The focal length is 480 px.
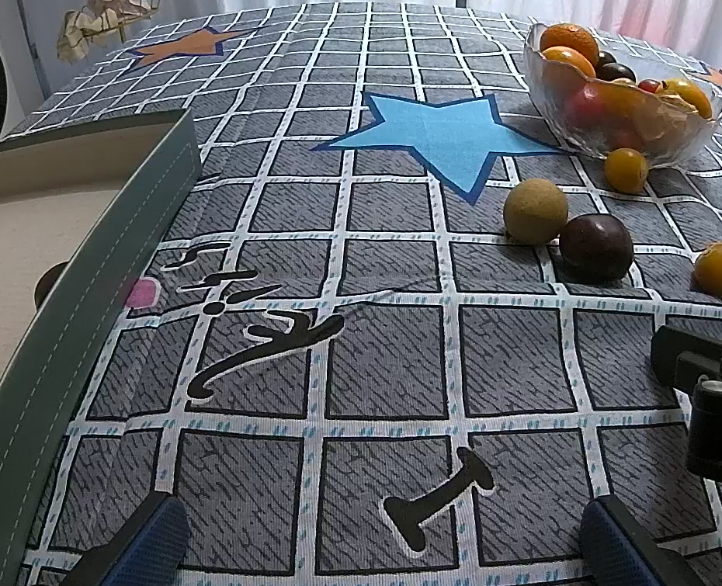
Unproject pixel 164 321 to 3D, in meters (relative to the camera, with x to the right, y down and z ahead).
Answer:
(-0.067, 0.008, 0.153)

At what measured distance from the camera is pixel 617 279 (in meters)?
0.164

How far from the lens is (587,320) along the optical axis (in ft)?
0.490

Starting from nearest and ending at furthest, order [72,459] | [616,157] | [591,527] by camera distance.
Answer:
[591,527] → [72,459] → [616,157]

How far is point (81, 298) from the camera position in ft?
0.434

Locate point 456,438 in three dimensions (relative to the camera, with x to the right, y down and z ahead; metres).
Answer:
(0.026, 0.039, 0.122)

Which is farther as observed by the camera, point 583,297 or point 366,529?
point 583,297

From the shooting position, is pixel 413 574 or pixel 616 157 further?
pixel 616 157

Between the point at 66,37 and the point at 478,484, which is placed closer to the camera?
the point at 478,484

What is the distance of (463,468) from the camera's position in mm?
116

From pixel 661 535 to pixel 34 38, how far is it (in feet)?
7.309

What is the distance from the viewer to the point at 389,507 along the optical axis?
0.109 m

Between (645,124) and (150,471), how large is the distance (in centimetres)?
25.7

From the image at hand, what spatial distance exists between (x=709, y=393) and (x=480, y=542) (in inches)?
2.54

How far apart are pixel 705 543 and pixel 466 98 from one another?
277mm

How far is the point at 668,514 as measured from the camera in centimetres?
10.1

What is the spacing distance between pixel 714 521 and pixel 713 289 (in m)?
0.098

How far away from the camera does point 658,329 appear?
13.4 cm

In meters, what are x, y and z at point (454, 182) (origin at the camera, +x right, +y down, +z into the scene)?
(0.042, -0.051, 0.212)

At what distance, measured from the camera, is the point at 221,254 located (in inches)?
6.98

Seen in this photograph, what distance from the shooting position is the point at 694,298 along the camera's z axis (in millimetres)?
157

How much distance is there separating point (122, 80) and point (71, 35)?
44.46 inches

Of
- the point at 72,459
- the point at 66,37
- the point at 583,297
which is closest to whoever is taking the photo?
the point at 72,459
